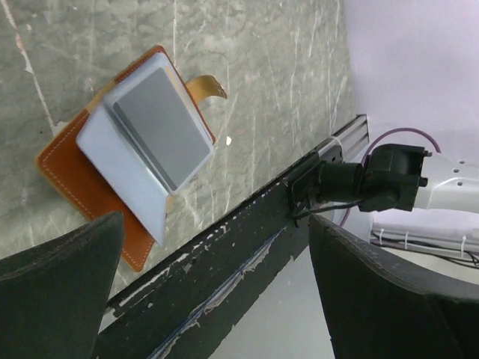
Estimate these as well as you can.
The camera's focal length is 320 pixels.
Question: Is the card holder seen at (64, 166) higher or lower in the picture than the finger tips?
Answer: Higher.

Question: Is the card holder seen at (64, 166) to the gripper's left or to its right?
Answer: Left.

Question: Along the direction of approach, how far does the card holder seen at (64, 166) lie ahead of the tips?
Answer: Around 4.0 cm.

